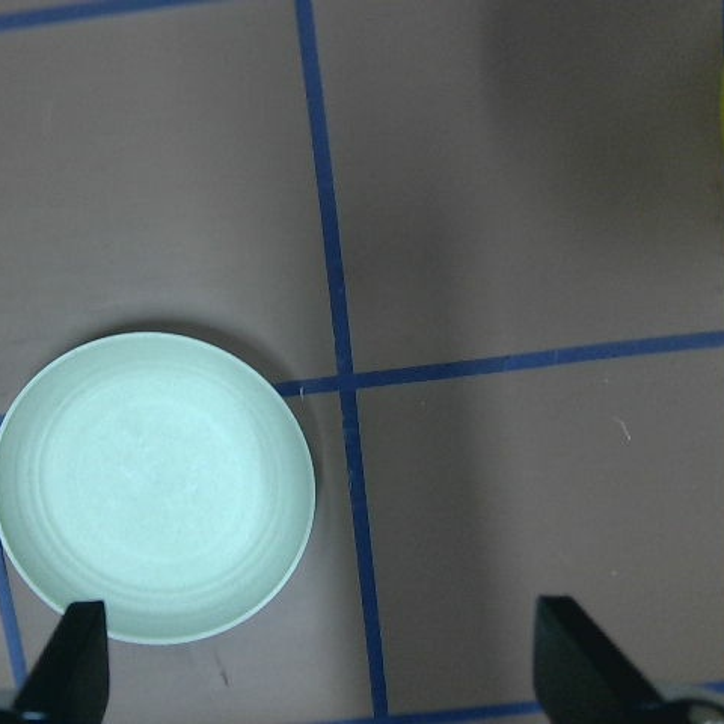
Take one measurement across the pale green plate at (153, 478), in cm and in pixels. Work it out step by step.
Real size: about 19.9 cm
Opposite edges: (7, 417), (300, 556)
Size in the image = sqrt((300 - 7)^2 + (556 - 417)^2) = 324 px
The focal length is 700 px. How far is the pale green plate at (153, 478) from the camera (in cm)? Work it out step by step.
Distance from the camera = focal length * real size / size in the image = 700 * 19.9 / 324 = 43.0 cm
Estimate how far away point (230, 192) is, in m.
0.424
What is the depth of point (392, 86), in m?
0.413
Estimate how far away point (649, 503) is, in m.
0.449
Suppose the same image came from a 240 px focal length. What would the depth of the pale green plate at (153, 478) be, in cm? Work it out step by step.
Distance from the camera = focal length * real size / size in the image = 240 * 19.9 / 324 = 14.7 cm
